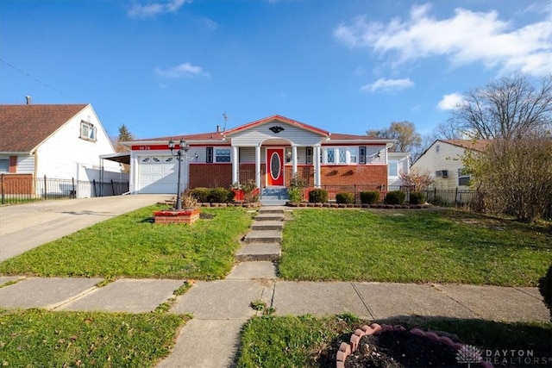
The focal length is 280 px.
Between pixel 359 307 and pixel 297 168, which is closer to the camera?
pixel 359 307

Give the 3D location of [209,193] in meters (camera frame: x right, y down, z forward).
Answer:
(-2.87, 0.41, 12.00)

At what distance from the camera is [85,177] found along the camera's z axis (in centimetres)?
2048

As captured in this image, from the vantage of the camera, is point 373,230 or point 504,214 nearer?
point 373,230

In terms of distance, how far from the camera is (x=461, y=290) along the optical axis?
4.19 m

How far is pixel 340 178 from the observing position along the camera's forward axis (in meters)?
16.1

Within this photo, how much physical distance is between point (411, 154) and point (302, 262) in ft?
134

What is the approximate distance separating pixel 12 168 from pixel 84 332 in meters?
20.1

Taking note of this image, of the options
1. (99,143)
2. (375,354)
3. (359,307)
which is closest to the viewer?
(375,354)

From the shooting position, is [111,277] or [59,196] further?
[59,196]

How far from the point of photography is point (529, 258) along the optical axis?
5652 millimetres

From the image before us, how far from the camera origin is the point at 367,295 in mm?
3957

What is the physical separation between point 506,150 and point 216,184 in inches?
525

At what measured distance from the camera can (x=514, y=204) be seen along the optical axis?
390 inches

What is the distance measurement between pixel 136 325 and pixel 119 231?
4.83m

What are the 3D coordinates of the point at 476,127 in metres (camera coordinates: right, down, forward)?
(21.62, -6.04, 30.11)

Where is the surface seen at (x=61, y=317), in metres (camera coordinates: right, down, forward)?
(-2.45, 1.53, 3.20)

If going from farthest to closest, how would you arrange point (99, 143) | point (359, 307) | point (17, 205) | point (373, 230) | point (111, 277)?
1. point (99, 143)
2. point (17, 205)
3. point (373, 230)
4. point (111, 277)
5. point (359, 307)

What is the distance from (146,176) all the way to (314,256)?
14.4 m

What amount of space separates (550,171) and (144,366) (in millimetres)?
12162

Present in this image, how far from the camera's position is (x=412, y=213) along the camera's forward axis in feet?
33.9

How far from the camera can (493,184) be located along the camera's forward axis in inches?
407

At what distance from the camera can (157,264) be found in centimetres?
521
